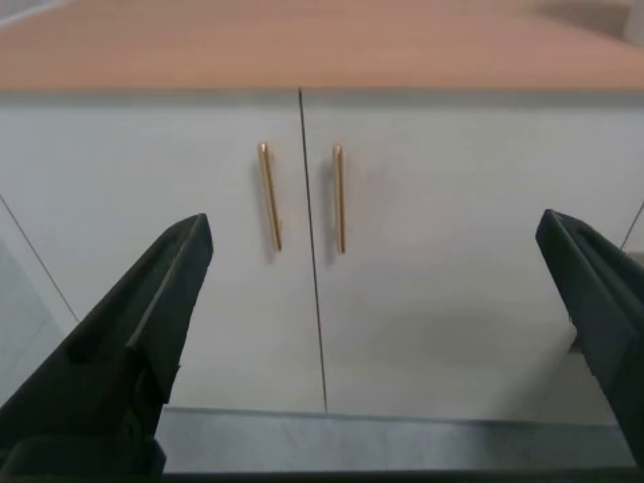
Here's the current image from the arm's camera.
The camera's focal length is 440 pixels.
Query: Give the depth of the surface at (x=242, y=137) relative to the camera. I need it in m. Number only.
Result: 0.470
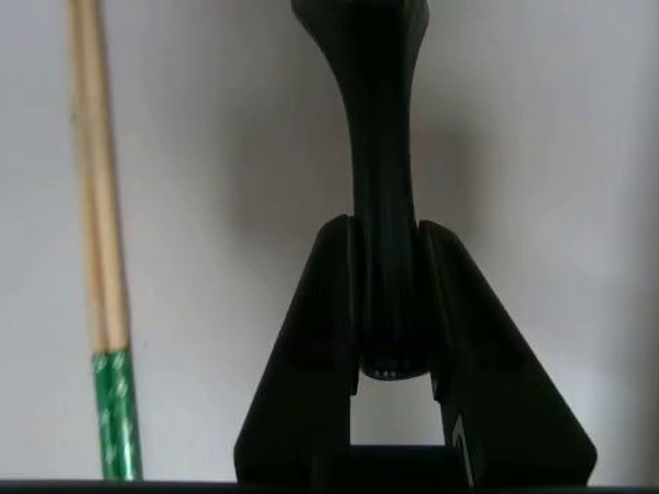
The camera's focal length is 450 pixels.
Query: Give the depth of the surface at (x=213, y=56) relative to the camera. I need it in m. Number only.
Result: 0.180
